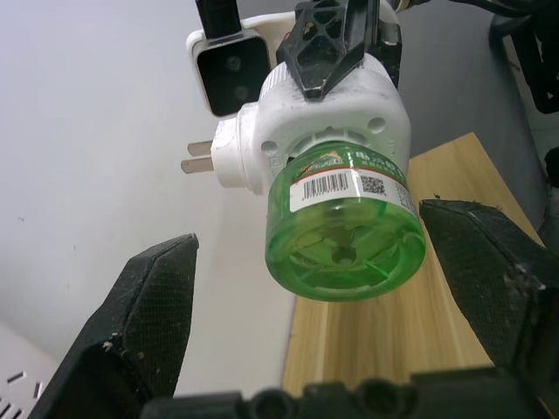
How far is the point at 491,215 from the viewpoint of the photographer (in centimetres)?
7.9

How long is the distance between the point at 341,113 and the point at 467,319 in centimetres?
7.0

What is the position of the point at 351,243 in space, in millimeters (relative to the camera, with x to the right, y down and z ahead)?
(20, 10, 98)

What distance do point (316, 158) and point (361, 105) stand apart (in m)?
0.025

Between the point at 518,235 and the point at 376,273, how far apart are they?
4.2cm

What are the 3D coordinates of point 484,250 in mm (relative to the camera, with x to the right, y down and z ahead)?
(44, 9, 73)

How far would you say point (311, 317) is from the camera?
0.390 m

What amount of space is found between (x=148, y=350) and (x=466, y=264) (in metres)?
0.073

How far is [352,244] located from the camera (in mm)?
98

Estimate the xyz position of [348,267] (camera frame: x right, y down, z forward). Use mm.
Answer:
(20, 18, 104)

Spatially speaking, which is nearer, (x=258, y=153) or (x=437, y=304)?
(x=258, y=153)

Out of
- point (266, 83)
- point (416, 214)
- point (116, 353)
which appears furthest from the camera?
point (266, 83)

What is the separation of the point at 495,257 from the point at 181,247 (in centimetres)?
7.4

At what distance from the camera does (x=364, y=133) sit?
11.7cm

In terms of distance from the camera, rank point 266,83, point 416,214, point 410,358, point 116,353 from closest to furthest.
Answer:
point 116,353, point 416,214, point 266,83, point 410,358

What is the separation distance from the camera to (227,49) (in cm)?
18.5

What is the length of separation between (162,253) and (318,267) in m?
0.045

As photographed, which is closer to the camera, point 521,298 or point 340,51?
point 521,298

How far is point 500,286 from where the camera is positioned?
6.9cm

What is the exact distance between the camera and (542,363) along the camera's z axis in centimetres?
6.2

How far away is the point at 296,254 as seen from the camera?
0.100 m

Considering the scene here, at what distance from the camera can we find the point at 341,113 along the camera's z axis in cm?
11.2

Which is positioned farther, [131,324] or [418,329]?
[418,329]
